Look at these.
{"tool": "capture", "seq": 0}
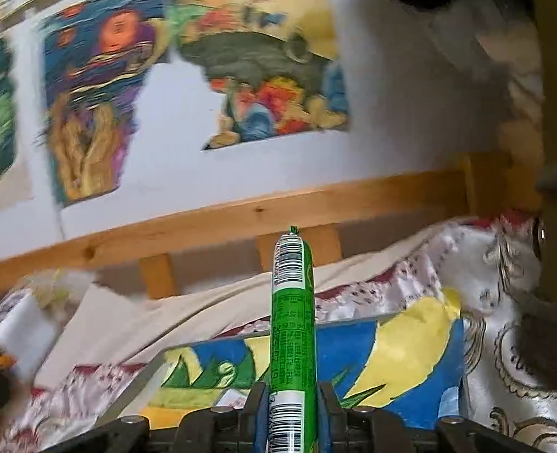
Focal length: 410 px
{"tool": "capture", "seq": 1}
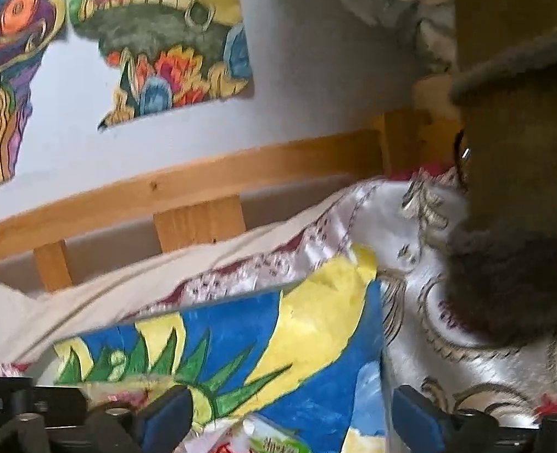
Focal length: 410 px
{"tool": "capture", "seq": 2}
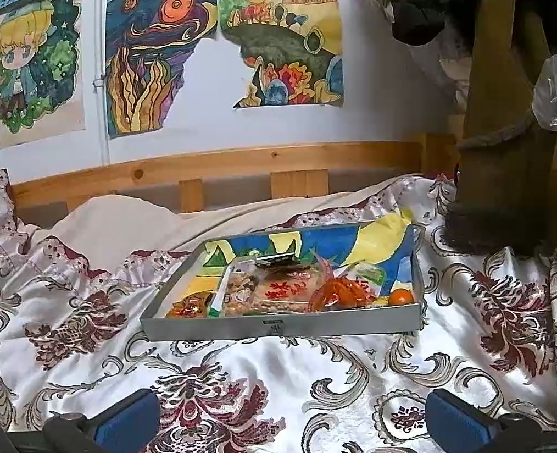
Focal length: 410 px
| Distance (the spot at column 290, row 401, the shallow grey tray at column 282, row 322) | 115 mm |
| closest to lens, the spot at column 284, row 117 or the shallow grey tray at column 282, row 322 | the shallow grey tray at column 282, row 322 |
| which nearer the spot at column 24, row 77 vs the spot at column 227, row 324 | the spot at column 227, row 324 |
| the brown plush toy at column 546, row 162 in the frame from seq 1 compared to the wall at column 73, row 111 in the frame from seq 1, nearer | the brown plush toy |
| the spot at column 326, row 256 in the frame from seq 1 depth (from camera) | 410 mm |
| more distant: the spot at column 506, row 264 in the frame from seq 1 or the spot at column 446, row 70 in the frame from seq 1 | the spot at column 446, row 70 in the frame from seq 1 |
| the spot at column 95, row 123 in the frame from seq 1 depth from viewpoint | 573 mm |
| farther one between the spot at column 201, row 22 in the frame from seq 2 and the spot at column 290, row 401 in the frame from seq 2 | the spot at column 201, row 22 in the frame from seq 2 |
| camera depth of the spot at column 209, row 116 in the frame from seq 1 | 597 mm |
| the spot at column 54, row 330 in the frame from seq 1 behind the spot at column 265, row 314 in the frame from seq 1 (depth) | 81 mm |
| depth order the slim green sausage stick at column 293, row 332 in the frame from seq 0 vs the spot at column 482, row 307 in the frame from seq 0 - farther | the spot at column 482, row 307 in the frame from seq 0 |
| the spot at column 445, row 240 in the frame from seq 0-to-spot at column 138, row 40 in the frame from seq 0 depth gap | 202 mm |
